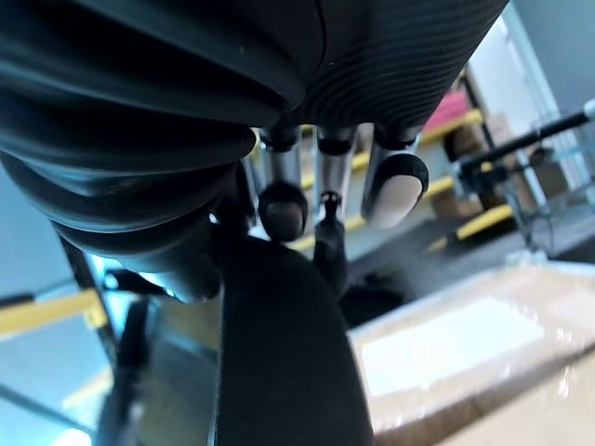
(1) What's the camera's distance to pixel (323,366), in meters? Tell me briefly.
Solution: From the lens, pixel (323,366) is about 0.062 m away.
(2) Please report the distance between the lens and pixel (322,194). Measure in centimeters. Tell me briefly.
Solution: The camera sees pixel (322,194) at a depth of 12.1 cm.
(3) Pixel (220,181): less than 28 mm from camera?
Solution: nope
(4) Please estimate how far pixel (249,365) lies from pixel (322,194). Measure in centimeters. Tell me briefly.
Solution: Pixel (249,365) and pixel (322,194) are 7.9 cm apart.
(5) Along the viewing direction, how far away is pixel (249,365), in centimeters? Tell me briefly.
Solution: From where the picture was taken, pixel (249,365) is about 6.1 cm away.
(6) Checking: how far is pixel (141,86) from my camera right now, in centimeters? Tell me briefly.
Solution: In this image, the depth of pixel (141,86) is roughly 3.6 cm.
